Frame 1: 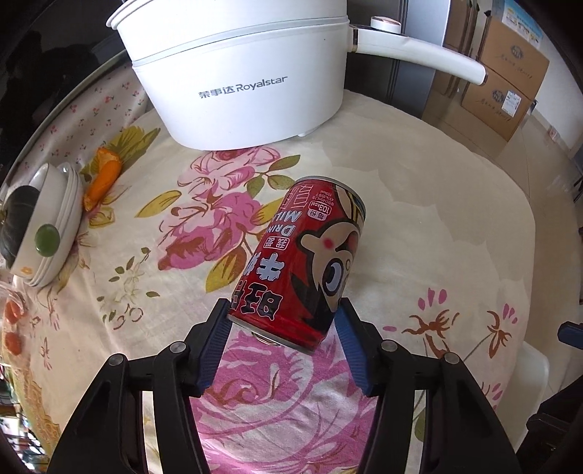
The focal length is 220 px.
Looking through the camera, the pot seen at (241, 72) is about 12 cm away.
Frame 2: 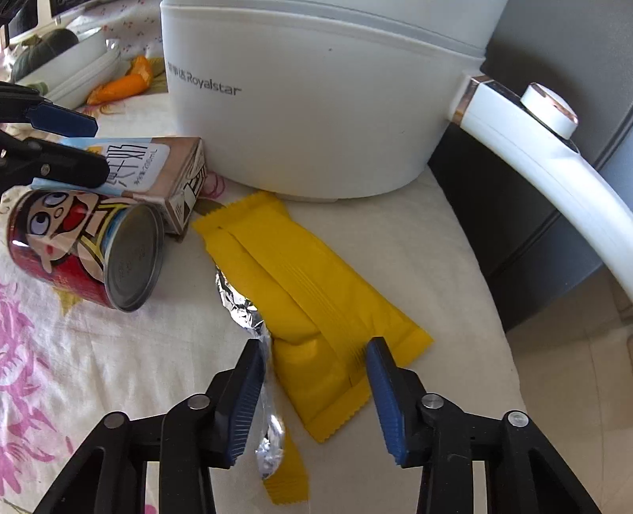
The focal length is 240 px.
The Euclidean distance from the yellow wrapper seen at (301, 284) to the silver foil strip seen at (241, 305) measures 3 cm.
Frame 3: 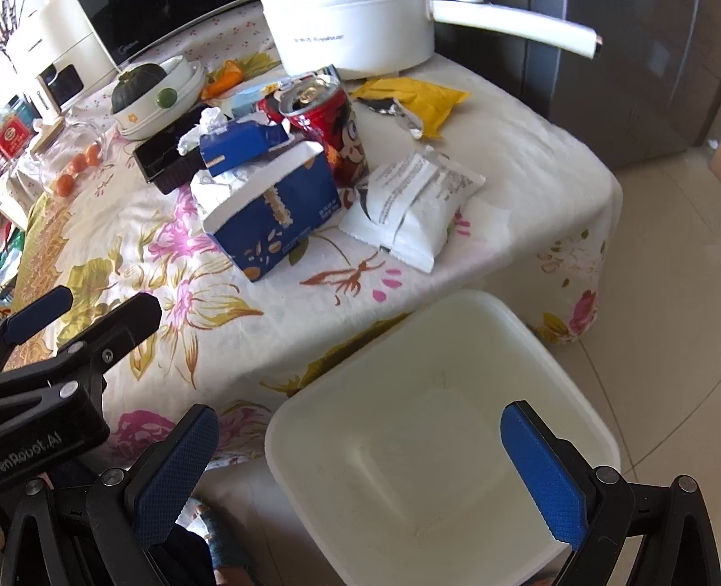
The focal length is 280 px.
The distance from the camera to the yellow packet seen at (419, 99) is 29 cm.
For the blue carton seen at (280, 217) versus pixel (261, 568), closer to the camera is the blue carton seen at (280, 217).
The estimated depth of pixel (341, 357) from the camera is 22 cm.
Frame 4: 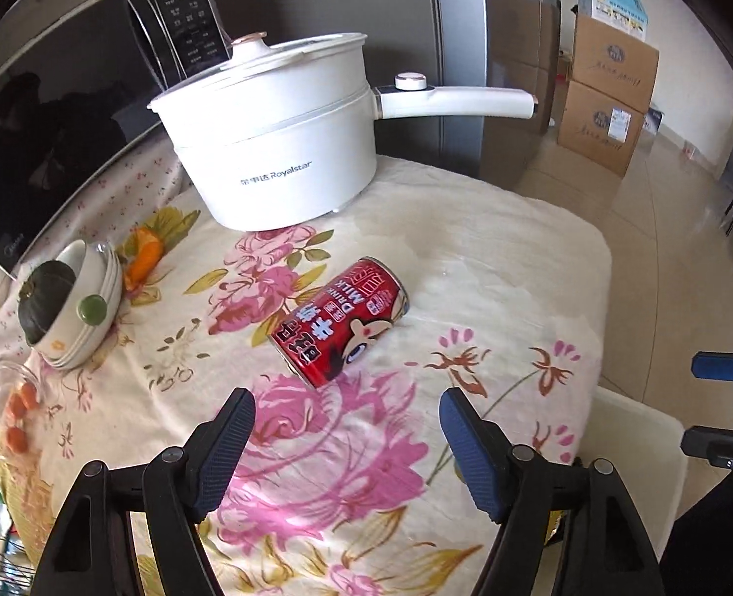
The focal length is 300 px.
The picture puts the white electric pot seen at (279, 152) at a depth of 23 cm.
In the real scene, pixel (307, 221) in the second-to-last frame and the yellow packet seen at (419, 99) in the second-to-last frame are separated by 20 cm, point to point.
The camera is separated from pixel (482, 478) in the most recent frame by 7 cm.
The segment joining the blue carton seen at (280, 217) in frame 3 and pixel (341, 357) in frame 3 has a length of 10 cm.
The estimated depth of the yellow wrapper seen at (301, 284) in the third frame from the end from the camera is 13 cm.
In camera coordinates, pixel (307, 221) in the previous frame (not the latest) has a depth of 22 cm.
